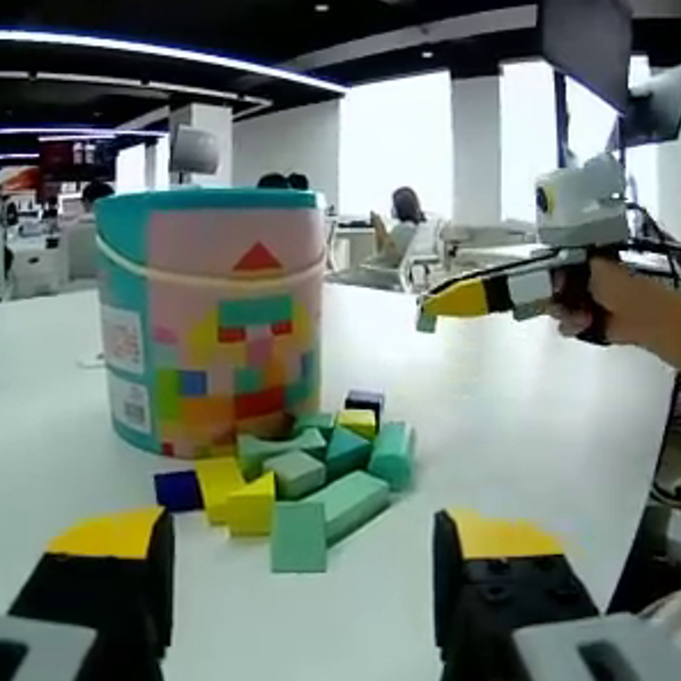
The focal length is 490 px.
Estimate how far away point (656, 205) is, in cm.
338.4
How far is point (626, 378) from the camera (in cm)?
48.9
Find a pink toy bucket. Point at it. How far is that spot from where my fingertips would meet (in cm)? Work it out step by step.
Where the fingertips would meet: pixel (282, 490), depth ≈ 12.4 cm
Pink toy bucket: pixel (212, 320), depth ≈ 33.7 cm
Ahead = object depth - fingertip depth = 33.7 - 12.4 = 21.3 cm
Right of the fingertips ≈ -5.3 cm
Down from the fingertips ≈ -3.8 cm
Total distance = √(ahead² + right² + down²) = √(21.3² + (-5.3)² + (-3.8)²) = 22.3 cm
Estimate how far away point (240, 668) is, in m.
0.166
